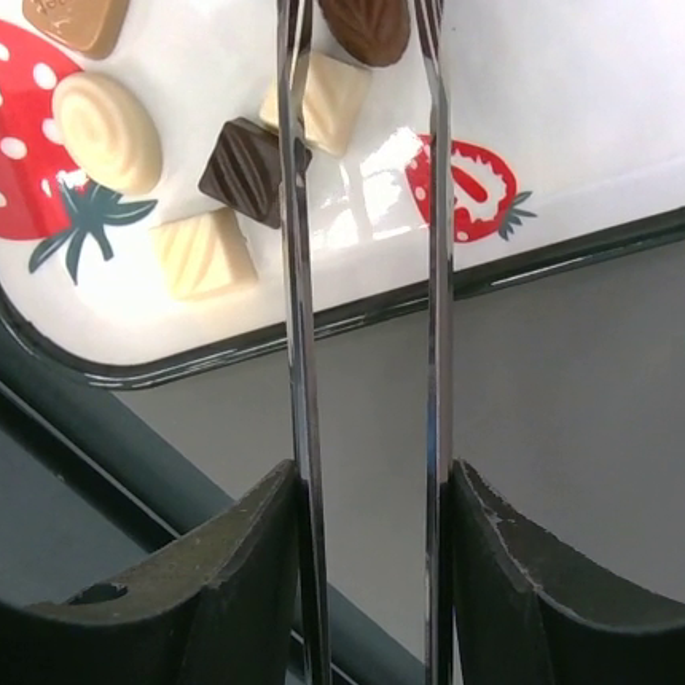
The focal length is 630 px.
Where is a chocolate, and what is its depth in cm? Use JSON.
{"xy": [370, 31], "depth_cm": 17.7}
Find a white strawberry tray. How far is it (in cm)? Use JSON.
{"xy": [607, 115], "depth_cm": 18.6}
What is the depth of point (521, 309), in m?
0.207
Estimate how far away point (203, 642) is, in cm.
6.2
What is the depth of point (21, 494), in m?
0.239
